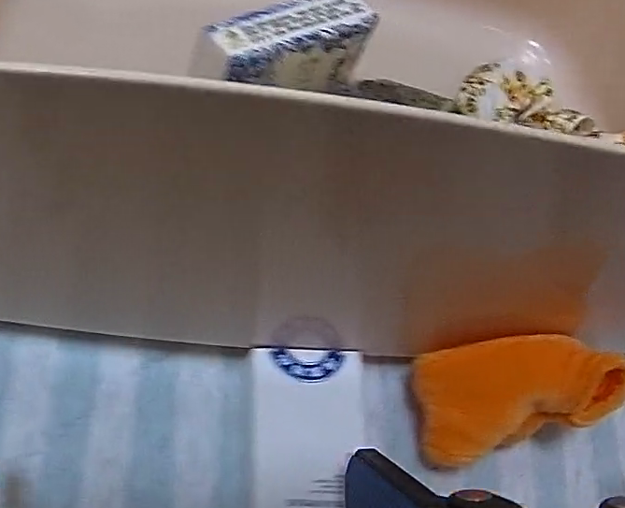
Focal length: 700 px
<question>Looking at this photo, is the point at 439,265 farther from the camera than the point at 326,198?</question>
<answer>Yep</answer>
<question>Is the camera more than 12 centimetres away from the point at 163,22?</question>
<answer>Yep</answer>
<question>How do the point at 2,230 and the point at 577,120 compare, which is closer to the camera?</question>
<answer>point at 2,230</answer>
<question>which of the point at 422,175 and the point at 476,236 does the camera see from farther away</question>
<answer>point at 476,236</answer>
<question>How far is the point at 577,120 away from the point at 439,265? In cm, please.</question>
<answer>15.8</answer>
